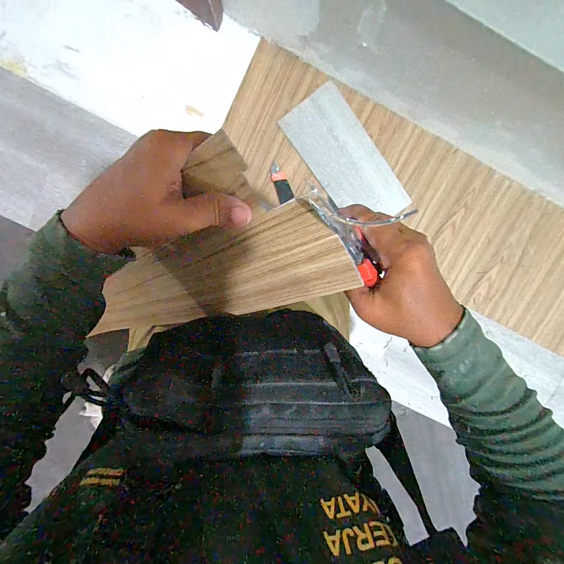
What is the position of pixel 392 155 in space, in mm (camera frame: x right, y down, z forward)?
(254, -290, 676)

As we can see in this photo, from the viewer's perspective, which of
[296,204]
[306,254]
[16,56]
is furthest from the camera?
[16,56]

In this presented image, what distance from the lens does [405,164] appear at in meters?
0.678

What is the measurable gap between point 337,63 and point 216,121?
282 mm

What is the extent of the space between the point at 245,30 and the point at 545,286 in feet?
2.996

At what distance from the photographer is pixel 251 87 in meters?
0.645

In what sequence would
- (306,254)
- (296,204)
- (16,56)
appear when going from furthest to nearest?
(16,56), (306,254), (296,204)

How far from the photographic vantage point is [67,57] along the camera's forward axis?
25.32 inches

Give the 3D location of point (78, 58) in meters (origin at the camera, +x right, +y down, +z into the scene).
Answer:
(-0.446, -0.489, 0.645)

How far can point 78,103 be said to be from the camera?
66.1 centimetres

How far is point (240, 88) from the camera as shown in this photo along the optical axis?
25.53 inches

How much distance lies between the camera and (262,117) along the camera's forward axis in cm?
65.8

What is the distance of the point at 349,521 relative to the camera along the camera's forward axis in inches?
8.07

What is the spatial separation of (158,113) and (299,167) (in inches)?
13.50

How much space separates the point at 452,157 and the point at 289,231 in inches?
25.30

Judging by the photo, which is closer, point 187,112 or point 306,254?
point 306,254

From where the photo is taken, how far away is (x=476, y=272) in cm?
71.8

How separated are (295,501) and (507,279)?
28.80 inches

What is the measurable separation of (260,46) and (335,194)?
0.355 meters

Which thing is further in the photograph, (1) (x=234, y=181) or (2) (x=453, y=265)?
(2) (x=453, y=265)

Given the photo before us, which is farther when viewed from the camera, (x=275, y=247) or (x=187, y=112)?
(x=187, y=112)

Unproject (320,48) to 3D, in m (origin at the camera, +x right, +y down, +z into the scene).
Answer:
(0.076, -0.464, 0.585)

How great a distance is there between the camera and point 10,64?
0.635 meters
